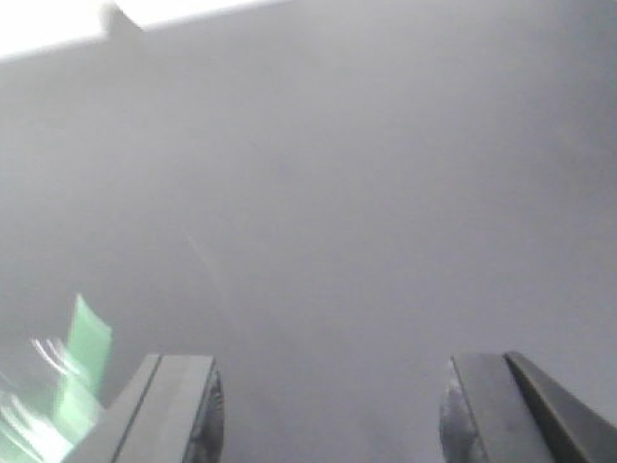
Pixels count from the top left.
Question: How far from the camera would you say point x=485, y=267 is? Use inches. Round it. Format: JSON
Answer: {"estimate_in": 12}

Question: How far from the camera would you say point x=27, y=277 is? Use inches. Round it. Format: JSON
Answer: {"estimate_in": 14}

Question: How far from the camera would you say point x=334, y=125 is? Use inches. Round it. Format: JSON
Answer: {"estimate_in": 15}

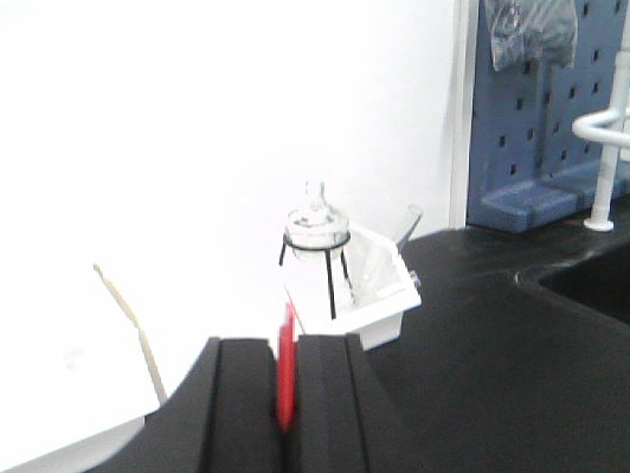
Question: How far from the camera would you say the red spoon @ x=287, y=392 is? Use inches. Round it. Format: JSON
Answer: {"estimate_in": 4}

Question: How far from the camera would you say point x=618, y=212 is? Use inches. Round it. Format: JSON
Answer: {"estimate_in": 42}

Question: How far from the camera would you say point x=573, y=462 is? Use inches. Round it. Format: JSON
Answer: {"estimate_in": 21}

